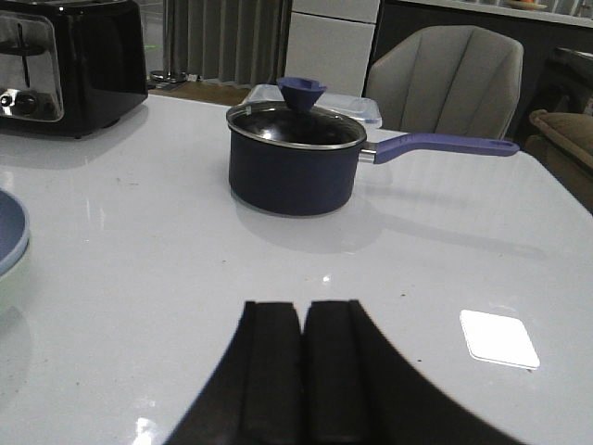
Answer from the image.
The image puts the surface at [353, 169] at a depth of 559 mm.
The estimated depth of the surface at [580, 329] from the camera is 419 mm.
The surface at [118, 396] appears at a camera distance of 297 mm.
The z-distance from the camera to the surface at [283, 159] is 500 mm.
